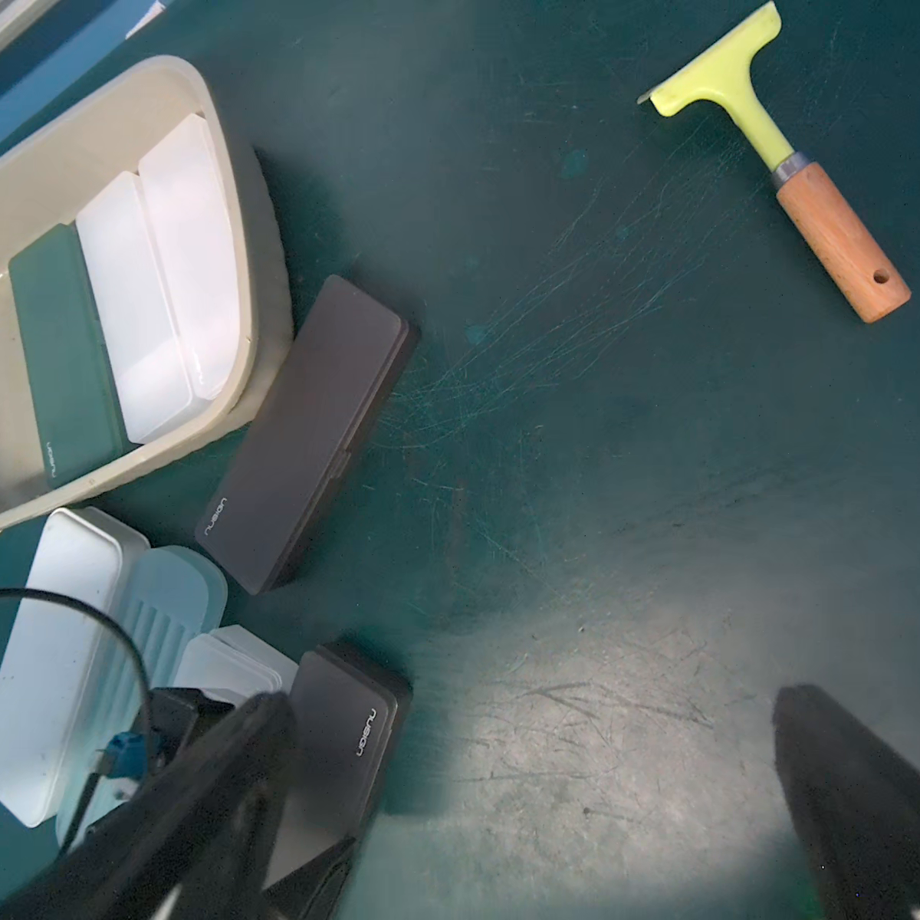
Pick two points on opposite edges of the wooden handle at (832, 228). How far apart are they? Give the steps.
True size: about 8.0 cm
Opposite edges: (794, 174), (890, 311)
Size in pixels = sqrt((890 - 794)^2 + (311 - 174)^2) = 167 px
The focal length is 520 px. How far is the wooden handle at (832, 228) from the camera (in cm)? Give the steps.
Distance = focal length * true size / size in pixels = 520 * 8.0 / 167 = 24.9 cm
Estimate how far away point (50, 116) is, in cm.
47.5
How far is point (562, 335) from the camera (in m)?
0.319
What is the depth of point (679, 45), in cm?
31.5
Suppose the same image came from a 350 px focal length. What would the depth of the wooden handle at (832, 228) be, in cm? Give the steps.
Distance = focal length * true size / size in pixels = 350 * 8.0 / 167 = 16.8 cm
